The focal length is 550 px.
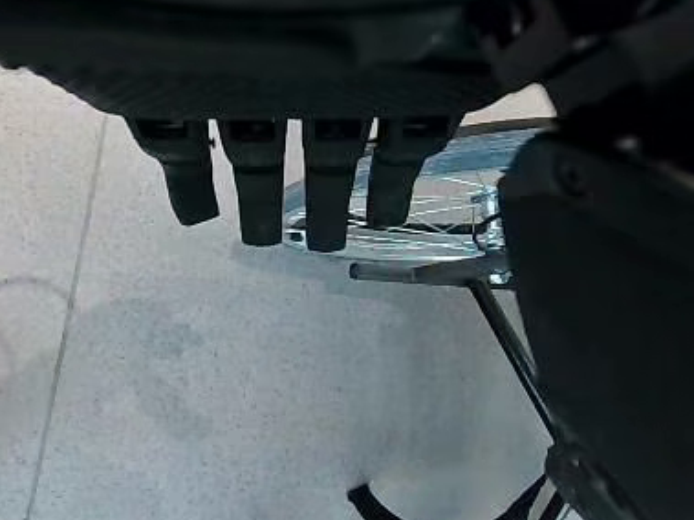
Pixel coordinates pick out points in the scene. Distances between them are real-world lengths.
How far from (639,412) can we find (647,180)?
2.4cm

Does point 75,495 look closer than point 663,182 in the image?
No

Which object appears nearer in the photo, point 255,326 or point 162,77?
point 162,77

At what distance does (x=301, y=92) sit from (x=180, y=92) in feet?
0.05

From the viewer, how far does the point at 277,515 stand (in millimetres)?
676

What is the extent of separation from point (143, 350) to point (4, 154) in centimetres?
25.0

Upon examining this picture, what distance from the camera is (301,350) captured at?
0.70 m

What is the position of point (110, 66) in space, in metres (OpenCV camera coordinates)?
(-0.026, -0.021, 0.062)

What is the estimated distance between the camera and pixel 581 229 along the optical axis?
5.7 cm

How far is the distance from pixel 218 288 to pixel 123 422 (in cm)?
18.8

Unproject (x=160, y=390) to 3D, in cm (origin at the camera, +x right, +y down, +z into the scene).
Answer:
(-21.7, 15.2, 62.2)

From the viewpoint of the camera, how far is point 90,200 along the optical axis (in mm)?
599

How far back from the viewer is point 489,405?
822 mm

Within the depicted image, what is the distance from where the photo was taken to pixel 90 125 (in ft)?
1.98

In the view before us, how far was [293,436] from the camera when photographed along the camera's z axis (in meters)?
0.69

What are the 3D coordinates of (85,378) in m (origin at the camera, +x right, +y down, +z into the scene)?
(-0.289, 0.130, 0.586)

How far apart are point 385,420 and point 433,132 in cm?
68.9

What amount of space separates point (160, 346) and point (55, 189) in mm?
204

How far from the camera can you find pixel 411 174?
0.13 meters

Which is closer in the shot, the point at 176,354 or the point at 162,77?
the point at 162,77

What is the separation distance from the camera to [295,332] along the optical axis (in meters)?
0.70
